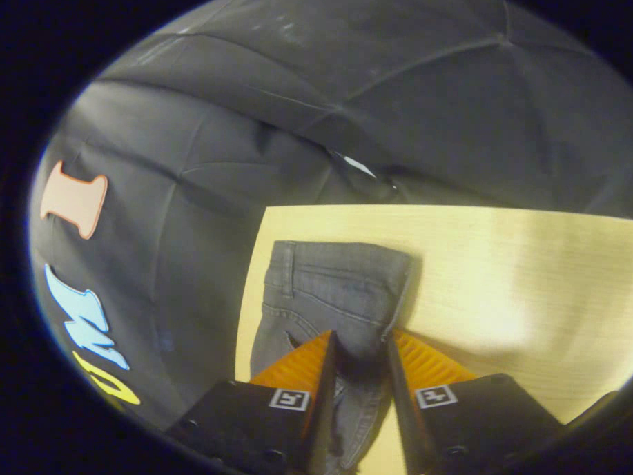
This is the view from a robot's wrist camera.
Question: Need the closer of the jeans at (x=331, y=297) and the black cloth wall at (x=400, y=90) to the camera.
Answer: The jeans.

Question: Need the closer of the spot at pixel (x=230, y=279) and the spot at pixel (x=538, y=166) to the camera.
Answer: The spot at pixel (x=538, y=166).

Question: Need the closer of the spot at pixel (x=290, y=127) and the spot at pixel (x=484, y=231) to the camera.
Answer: The spot at pixel (x=484, y=231).

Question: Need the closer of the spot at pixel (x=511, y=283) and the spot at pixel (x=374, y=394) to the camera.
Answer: The spot at pixel (x=511, y=283).

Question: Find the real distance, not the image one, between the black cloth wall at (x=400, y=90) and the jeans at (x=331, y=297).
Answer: Roughly 0.333 m.

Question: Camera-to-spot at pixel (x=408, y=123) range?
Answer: Roughly 0.304 m.

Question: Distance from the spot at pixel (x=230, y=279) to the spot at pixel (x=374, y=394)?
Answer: Roughly 0.518 m.

